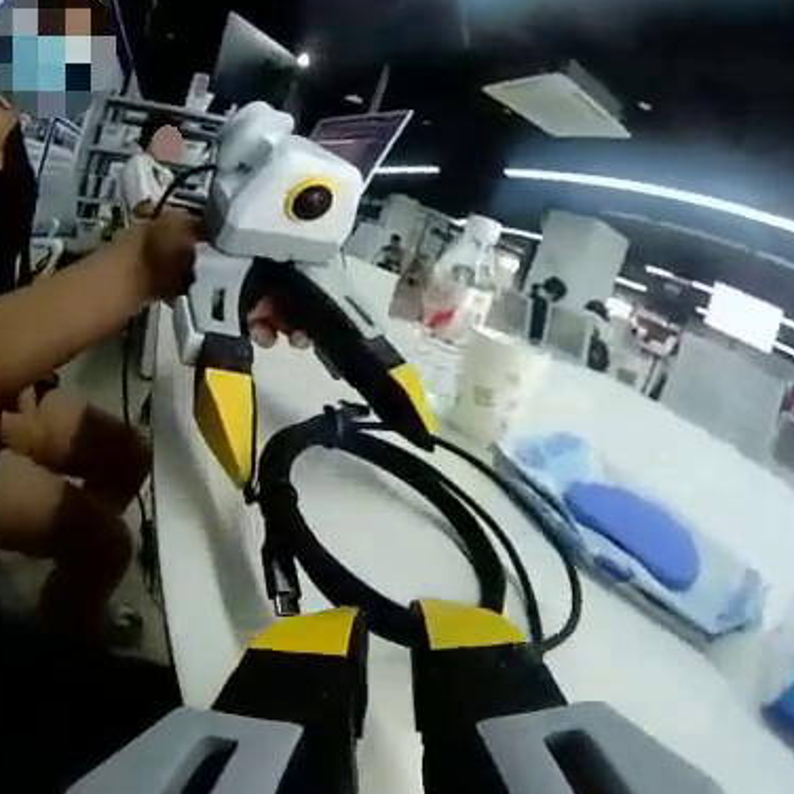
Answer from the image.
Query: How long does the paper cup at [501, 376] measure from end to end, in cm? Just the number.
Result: 8.7
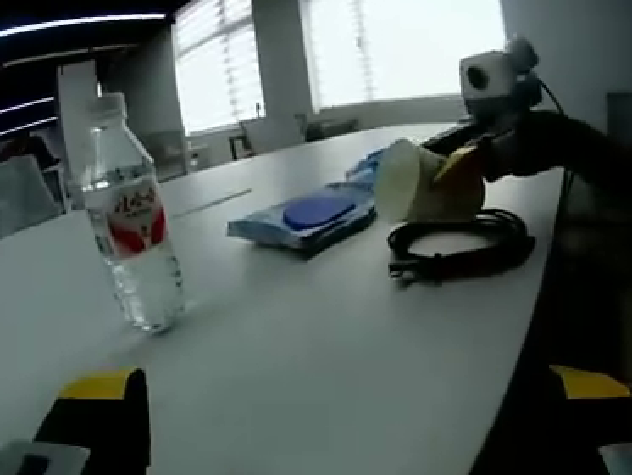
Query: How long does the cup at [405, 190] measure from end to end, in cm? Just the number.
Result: 9.7
